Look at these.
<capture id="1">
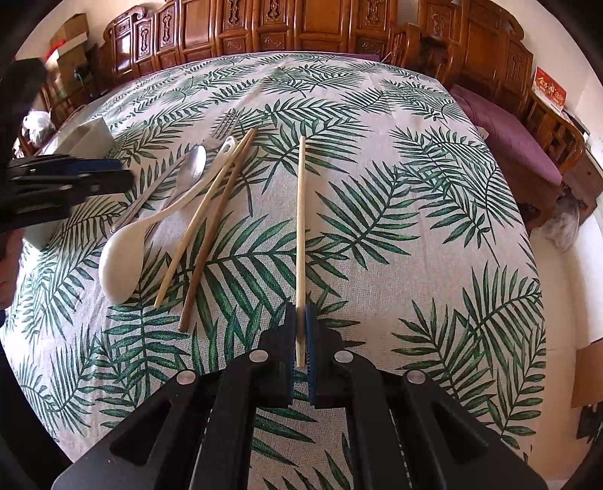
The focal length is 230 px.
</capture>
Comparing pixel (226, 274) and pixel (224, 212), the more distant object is pixel (224, 212).
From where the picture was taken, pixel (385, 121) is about 9.2 inches away.
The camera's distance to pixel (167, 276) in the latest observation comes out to 5.4 inches.
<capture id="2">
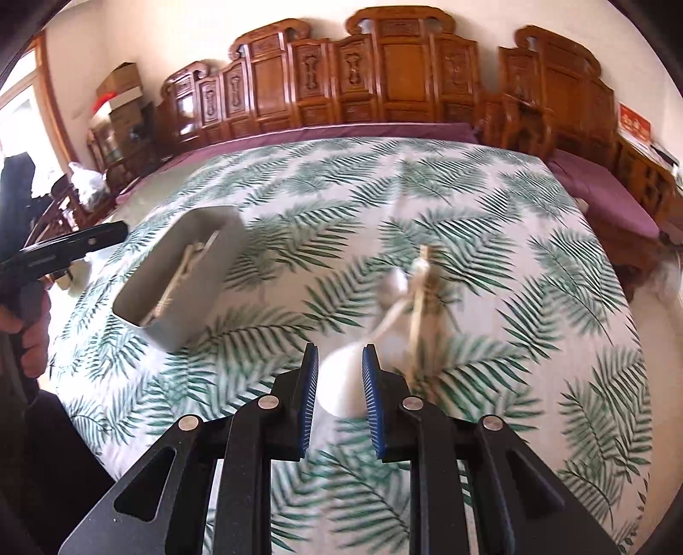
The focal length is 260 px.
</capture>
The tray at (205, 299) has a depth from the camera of 11.1 inches.
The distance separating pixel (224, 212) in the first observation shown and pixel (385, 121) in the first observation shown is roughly 8.6 inches.
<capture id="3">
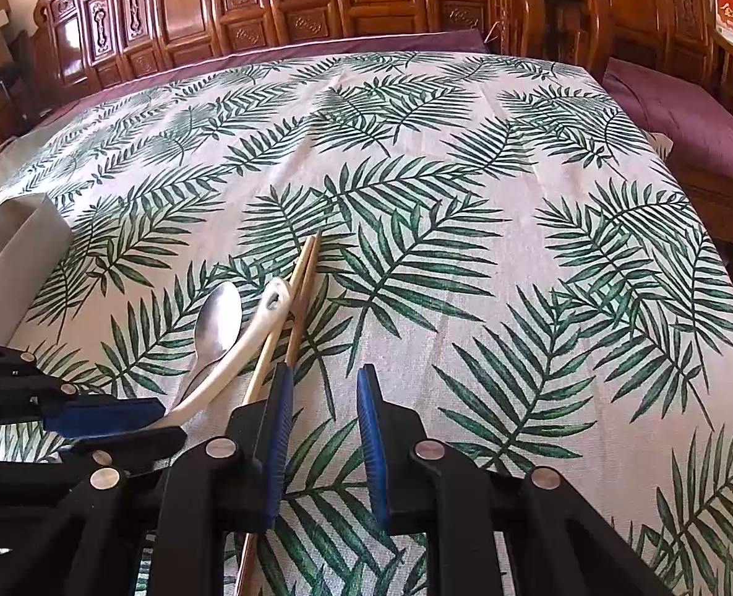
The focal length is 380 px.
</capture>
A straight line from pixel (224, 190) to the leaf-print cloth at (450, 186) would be 7.0 inches long.
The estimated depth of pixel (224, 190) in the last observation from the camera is 11.4 inches.
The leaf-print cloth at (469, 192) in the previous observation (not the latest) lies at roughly 14.7 inches from the camera.
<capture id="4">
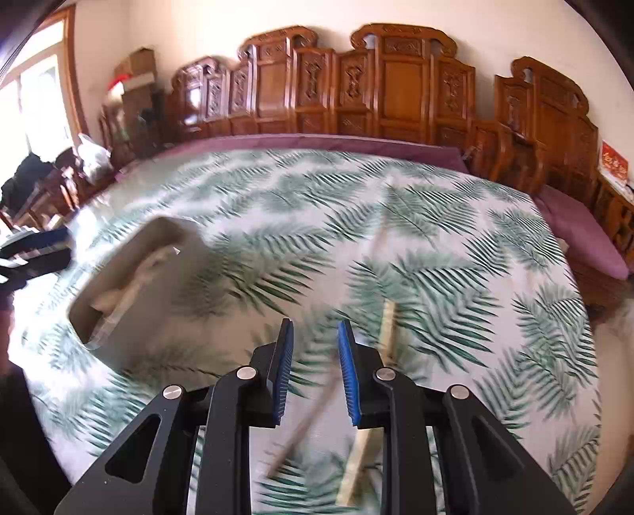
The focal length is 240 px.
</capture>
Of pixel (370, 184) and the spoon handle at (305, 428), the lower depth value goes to the spoon handle at (305, 428).
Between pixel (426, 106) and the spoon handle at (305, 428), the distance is 48.9 inches.
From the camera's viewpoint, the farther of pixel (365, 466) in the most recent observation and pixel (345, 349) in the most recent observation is pixel (365, 466) in the most recent observation.
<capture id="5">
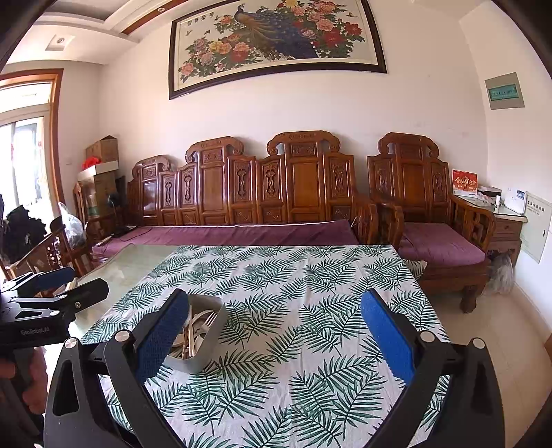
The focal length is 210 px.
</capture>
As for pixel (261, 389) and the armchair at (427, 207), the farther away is the armchair at (427, 207).
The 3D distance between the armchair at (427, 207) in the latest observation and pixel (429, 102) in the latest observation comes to 33.9 inches.
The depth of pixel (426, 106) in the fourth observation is 34.2 inches.
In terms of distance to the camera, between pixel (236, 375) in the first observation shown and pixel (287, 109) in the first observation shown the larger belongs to pixel (287, 109) in the first observation shown.
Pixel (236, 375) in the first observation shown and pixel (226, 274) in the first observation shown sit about 3.3 inches from each other.
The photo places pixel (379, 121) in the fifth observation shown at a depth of 50.1 inches.
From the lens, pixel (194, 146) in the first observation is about 8.4 inches away.
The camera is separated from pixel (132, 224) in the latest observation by 71.5 inches.
